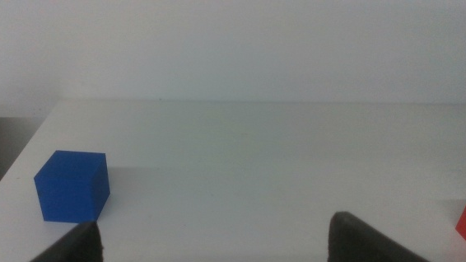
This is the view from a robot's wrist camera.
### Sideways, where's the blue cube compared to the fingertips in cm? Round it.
Left 13 centimeters

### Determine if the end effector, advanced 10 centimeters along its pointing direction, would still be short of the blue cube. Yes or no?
Yes

